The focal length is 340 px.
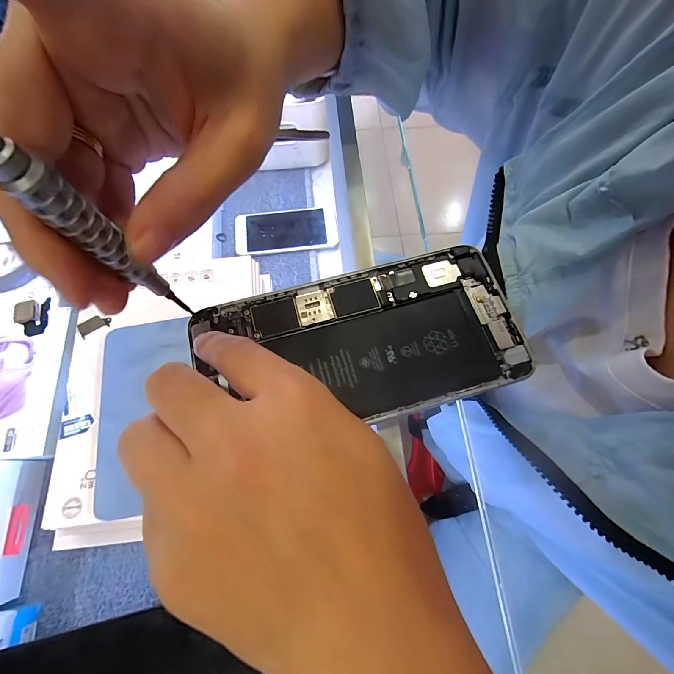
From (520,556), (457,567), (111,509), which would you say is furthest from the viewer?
(457,567)

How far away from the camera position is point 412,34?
0.179 metres

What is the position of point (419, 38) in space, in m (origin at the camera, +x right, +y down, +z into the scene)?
(0.045, -0.163, 0.184)

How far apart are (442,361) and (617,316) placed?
102mm

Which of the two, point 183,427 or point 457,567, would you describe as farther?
point 457,567

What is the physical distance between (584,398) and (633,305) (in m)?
0.053

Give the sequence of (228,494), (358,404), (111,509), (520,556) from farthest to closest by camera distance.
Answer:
(520,556), (111,509), (358,404), (228,494)

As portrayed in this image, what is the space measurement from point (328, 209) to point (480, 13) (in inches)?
13.43

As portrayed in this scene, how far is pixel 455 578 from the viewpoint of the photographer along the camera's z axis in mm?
449

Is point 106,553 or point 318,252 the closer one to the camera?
point 106,553

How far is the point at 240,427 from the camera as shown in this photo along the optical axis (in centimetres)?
9.2

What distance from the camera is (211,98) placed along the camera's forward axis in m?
0.106

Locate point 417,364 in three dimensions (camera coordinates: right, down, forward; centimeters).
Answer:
(3.9, 1.3, 16.2)

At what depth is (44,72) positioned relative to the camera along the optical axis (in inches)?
3.41

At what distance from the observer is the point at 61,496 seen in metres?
0.324

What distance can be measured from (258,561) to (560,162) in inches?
8.87

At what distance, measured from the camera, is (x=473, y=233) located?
0.281 m

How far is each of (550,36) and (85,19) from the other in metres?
0.232

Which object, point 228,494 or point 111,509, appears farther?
point 111,509

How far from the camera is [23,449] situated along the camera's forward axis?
367 mm

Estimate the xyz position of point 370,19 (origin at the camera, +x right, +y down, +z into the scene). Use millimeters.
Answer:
(17, -159, 169)

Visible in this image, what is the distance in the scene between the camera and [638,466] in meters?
0.131

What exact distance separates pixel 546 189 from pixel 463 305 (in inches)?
3.35
